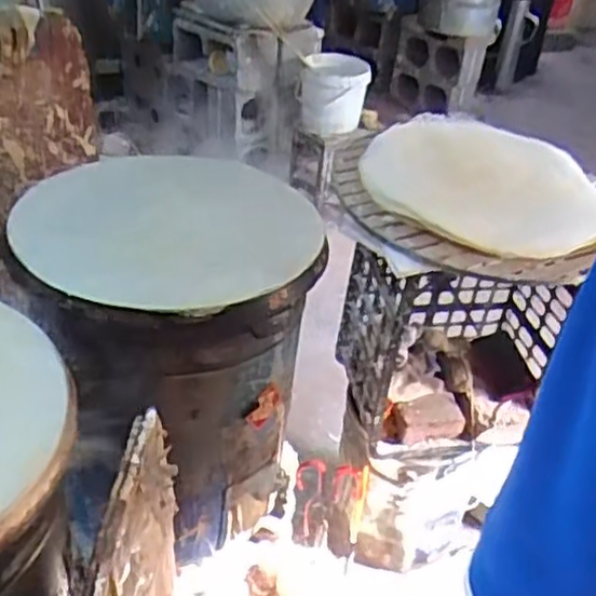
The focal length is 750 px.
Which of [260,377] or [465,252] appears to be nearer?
[260,377]

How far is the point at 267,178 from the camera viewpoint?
1.185 meters

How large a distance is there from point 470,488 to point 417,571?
9.77 inches

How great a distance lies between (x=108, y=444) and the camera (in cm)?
62.8

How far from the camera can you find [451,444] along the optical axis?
4.581 ft

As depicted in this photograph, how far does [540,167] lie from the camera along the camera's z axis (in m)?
1.271

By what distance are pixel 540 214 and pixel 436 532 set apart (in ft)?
2.534

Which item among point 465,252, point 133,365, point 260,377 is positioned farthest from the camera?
point 465,252

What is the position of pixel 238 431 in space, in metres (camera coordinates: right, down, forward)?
(-0.080, 0.178, 1.004)

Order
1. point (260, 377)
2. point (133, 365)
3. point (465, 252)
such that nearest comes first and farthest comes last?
point (133, 365) → point (260, 377) → point (465, 252)

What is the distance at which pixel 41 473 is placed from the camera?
62.3 cm

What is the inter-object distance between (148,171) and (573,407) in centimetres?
83.8

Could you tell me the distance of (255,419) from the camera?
101.9cm

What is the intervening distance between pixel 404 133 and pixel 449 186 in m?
0.153

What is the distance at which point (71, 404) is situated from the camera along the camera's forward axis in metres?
0.681

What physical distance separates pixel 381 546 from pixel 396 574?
0.077 meters

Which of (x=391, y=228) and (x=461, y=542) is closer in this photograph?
(x=391, y=228)

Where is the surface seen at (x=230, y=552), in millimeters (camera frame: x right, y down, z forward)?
(-133, 502, 1476)

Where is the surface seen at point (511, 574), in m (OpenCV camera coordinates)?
(0.097, 0.127, 0.343)

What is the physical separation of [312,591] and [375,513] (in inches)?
7.87

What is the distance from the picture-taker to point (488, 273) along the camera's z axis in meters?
1.064

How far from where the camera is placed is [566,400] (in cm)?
31.7
